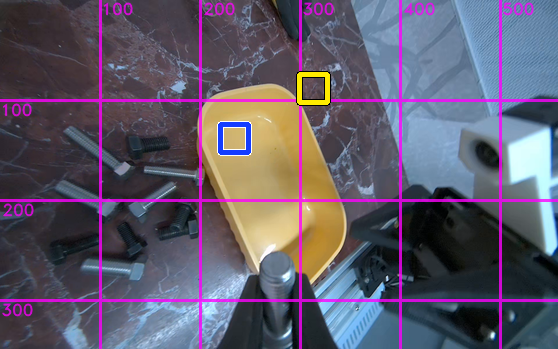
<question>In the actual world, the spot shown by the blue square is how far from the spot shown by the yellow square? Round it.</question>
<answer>Roughly 23 centimetres in a straight line.</answer>
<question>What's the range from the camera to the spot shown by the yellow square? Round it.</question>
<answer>42 centimetres or so.</answer>
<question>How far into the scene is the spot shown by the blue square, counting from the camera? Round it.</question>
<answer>Somewhere near 29 centimetres.</answer>
